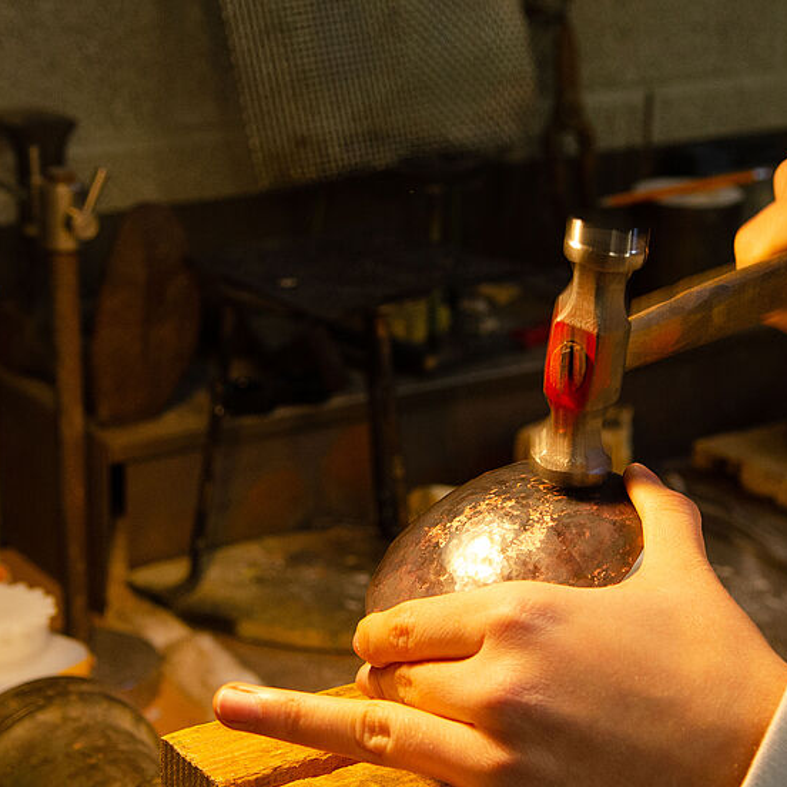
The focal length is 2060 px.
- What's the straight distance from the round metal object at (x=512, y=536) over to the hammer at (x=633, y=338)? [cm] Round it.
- 10 cm
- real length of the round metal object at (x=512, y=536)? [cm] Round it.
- 10 cm
